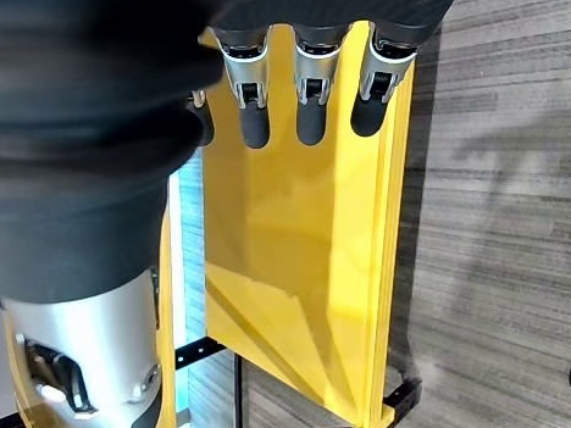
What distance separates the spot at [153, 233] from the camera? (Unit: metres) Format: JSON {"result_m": 0.067}
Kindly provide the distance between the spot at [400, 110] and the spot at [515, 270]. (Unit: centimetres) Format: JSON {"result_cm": 30.1}
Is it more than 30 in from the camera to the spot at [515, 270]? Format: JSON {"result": false}
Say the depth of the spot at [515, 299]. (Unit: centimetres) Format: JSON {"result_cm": 56.6}
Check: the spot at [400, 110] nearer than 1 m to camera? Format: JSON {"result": true}
